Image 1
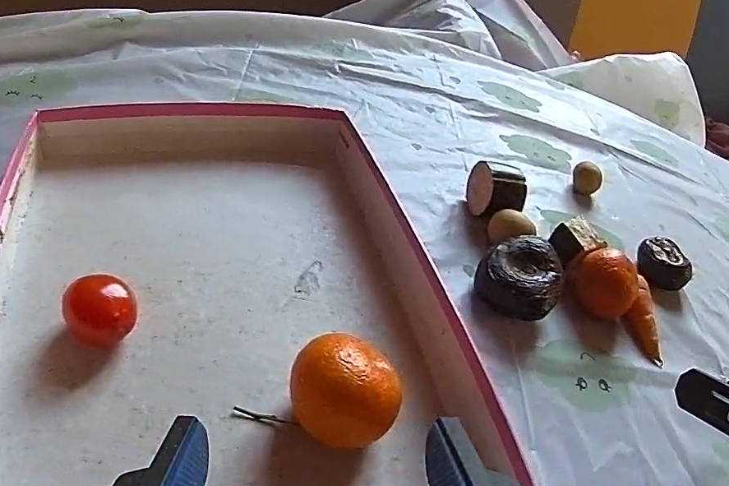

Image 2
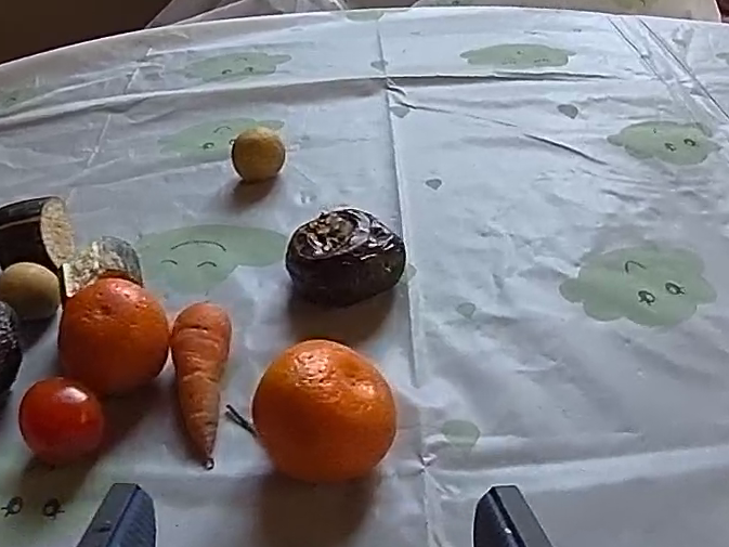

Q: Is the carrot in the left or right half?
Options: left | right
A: left
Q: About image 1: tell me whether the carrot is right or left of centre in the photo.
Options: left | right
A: right
